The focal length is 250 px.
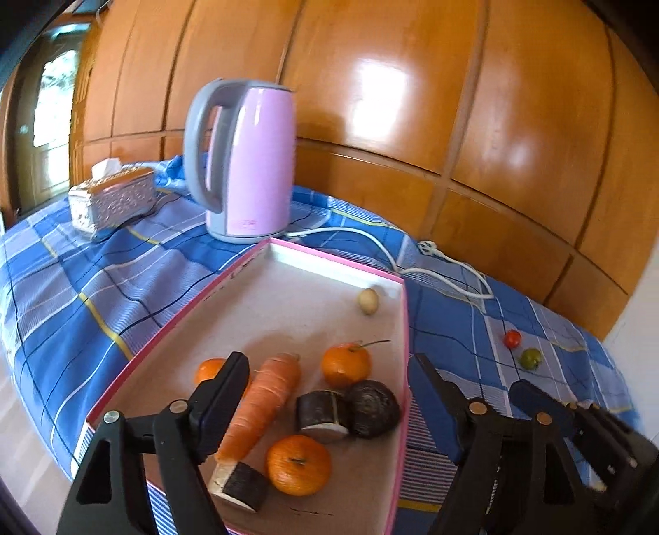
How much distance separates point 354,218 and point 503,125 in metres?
0.383

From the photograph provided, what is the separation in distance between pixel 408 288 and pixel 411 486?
0.257 meters

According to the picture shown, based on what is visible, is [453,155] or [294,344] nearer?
[294,344]

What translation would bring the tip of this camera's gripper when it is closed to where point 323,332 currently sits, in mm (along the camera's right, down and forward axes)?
(-4, 10, 116)

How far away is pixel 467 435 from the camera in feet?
0.202

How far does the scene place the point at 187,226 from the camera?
1.242 ft

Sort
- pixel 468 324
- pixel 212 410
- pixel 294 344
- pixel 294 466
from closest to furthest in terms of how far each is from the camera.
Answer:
1. pixel 212 410
2. pixel 294 466
3. pixel 294 344
4. pixel 468 324

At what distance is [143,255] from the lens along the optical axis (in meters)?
0.294

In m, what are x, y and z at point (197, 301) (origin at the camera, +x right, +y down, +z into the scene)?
(-0.115, 0.013, 0.203)

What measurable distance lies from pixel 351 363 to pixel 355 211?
384 millimetres

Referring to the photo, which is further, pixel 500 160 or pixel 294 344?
pixel 500 160

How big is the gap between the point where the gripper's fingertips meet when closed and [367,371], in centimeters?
7.1

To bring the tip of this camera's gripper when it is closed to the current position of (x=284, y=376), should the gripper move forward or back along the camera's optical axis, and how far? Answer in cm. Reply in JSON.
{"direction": "forward", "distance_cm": 3.0}

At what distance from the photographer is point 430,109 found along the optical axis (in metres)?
0.368

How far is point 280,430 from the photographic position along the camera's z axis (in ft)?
0.498

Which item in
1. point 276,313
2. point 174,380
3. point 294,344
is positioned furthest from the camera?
point 276,313

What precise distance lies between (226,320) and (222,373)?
5.78 inches

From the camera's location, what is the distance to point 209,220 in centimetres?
34.8

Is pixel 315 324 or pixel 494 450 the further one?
pixel 315 324

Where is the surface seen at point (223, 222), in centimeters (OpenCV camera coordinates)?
(-15.1, -9.4, 33.8)

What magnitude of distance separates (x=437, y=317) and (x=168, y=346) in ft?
1.018

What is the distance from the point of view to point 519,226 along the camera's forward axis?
1.376 ft

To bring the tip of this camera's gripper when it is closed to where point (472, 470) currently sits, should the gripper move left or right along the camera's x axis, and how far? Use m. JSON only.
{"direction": "right", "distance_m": 0.038}

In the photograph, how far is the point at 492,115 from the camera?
1.076 ft

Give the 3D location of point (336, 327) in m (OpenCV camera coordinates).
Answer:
(0.009, 0.042, 0.255)

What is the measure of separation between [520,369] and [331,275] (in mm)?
301

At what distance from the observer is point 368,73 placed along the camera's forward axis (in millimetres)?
361
